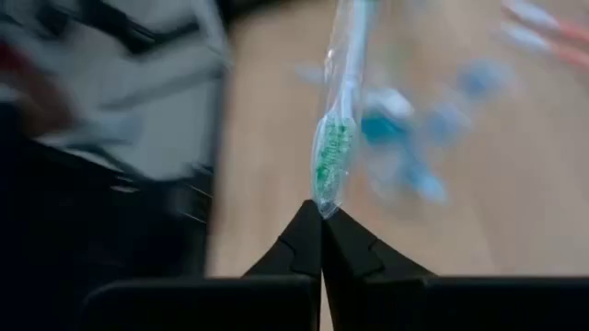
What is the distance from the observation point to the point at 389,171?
1.187 ft

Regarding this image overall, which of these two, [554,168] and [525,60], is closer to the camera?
[554,168]

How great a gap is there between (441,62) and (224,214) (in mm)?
365

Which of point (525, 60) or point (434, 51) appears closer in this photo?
point (525, 60)

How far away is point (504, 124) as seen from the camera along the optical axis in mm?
337

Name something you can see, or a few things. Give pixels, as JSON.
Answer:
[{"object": "wrapped green toothbrush", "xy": [336, 138]}]

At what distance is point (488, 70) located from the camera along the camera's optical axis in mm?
373

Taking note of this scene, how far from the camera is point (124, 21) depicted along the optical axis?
64.7 cm

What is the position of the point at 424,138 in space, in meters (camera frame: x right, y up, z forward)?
(0.161, 0.030, 0.364)

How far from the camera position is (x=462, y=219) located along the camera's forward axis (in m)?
0.31

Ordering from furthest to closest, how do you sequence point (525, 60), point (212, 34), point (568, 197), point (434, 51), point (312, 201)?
point (212, 34)
point (434, 51)
point (525, 60)
point (568, 197)
point (312, 201)

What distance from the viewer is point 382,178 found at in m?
0.36

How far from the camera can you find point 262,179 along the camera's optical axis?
1.392ft

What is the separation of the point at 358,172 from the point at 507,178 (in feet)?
0.52

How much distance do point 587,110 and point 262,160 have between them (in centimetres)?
38.1

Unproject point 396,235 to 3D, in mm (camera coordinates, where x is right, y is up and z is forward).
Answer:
(114, -80, 328)

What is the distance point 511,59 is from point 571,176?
161mm

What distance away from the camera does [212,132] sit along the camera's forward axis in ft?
1.66
